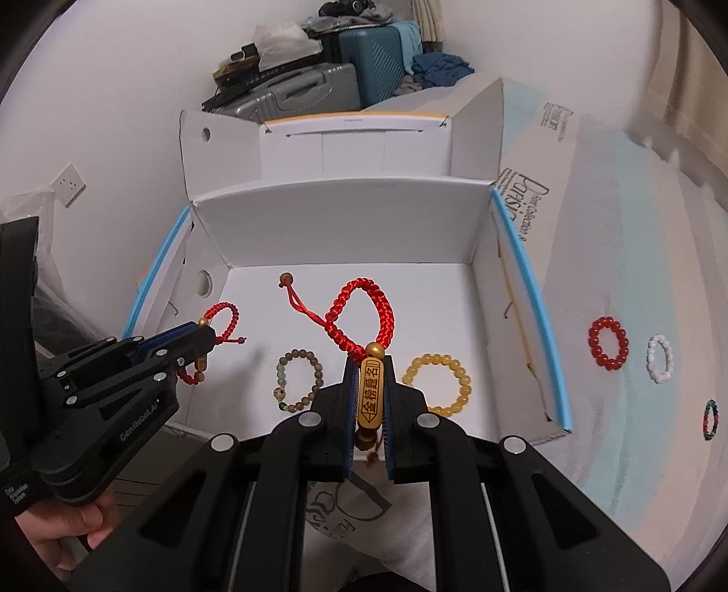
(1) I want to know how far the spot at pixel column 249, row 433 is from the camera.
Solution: 0.240 m
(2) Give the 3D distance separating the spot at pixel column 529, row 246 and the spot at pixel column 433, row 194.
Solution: 0.191 m
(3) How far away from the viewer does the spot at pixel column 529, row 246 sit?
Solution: 0.353 m
